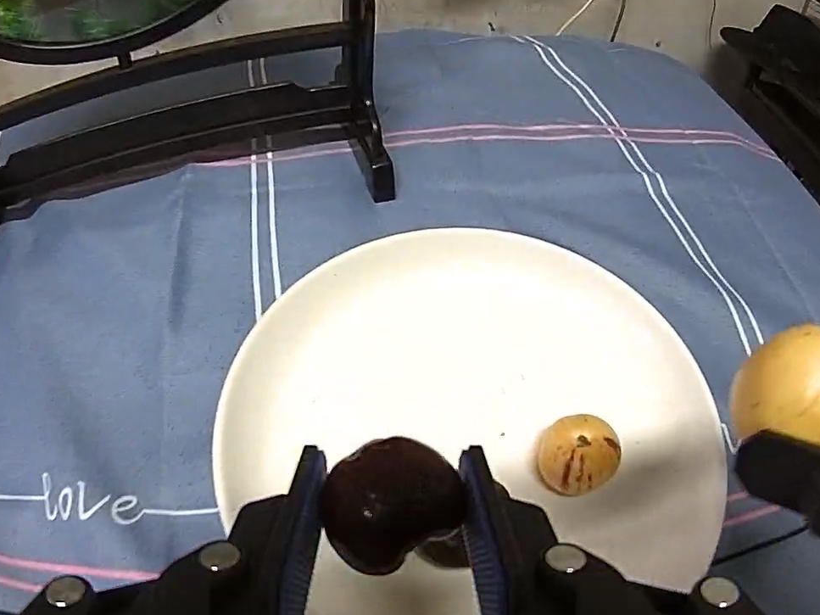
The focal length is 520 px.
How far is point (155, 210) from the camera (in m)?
0.356
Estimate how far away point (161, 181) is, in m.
0.377
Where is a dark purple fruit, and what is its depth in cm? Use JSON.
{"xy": [393, 499], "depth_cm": 10.5}
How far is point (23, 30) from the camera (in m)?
0.244
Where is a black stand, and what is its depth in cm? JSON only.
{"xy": [153, 128], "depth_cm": 34.8}
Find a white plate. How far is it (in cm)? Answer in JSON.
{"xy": [459, 315], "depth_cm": 29.7}
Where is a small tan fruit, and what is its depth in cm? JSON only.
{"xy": [579, 452], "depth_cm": 22.1}
